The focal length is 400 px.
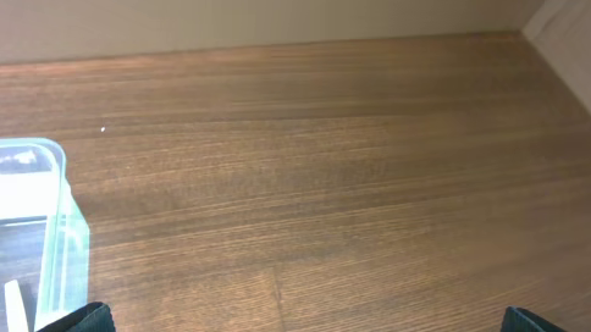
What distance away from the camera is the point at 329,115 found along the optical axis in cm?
46.1

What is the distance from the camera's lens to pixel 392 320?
33.4cm

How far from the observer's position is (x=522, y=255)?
38.9 cm

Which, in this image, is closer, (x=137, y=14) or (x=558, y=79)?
(x=137, y=14)

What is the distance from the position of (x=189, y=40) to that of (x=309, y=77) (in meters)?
0.148

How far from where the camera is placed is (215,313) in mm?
318

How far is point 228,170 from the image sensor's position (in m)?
0.398

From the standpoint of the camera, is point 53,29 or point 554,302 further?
point 53,29

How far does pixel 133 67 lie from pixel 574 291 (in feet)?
1.714

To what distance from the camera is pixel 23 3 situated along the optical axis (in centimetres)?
38.7

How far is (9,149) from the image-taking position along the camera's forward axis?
0.267 metres

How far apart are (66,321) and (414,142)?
1.391ft

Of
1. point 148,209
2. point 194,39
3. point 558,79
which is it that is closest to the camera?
point 148,209

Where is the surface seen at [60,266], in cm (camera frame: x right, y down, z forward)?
(-13.7, 5.9, 23.2)

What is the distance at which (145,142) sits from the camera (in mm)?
403

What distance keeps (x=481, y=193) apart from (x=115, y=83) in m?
0.419

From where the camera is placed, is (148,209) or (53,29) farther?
(53,29)

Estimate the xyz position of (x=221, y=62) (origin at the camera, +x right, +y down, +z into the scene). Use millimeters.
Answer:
(-89, -124, 484)

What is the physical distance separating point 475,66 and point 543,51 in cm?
13.2

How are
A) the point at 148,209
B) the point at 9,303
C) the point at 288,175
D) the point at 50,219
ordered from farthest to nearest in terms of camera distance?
the point at 288,175 → the point at 148,209 → the point at 9,303 → the point at 50,219

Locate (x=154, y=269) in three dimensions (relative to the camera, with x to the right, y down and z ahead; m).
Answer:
(-0.118, 0.087, 0.332)

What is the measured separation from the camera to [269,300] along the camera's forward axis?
33.0 centimetres

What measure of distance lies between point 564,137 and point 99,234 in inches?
21.60
